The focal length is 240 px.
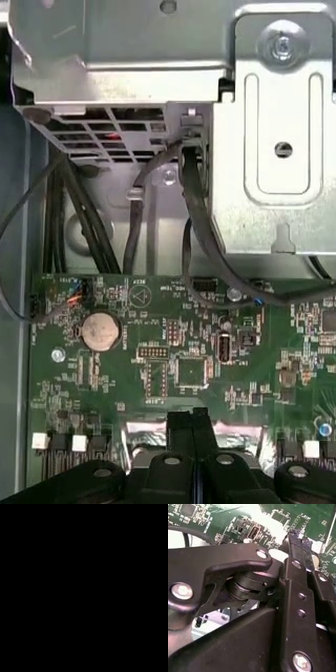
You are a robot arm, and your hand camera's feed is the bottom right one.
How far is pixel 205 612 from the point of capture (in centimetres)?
10.1

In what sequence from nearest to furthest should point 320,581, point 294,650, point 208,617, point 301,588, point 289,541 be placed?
point 294,650 < point 301,588 < point 320,581 < point 289,541 < point 208,617

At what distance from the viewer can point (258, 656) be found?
2.70 inches

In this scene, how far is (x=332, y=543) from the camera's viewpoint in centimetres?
21.8

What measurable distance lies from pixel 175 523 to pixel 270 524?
8.5 cm

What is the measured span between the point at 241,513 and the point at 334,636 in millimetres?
149

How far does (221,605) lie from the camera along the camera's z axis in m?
0.11

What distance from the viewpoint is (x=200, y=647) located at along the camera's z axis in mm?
64

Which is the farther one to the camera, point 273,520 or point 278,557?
point 273,520

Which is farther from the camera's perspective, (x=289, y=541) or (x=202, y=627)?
(x=202, y=627)

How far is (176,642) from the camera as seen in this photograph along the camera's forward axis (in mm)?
71

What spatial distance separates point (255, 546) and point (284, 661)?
69 mm

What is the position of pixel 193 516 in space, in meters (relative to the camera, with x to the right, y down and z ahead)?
(-0.052, -0.063, 0.208)

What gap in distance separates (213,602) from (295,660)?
0.05 meters

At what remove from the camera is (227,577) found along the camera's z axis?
0.10 metres

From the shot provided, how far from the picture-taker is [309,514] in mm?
201

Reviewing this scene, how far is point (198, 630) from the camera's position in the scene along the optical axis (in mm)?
178

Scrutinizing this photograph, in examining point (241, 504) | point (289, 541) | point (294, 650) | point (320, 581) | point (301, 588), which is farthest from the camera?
point (241, 504)

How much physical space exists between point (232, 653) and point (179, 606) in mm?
20

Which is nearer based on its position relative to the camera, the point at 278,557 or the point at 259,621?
the point at 259,621

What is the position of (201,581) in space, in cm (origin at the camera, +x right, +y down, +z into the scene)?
(-1.7, -0.2, 8.0)

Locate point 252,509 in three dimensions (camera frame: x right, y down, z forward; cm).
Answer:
(0.0, -6.8, 20.1)

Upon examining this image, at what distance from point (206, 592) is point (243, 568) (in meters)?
0.02
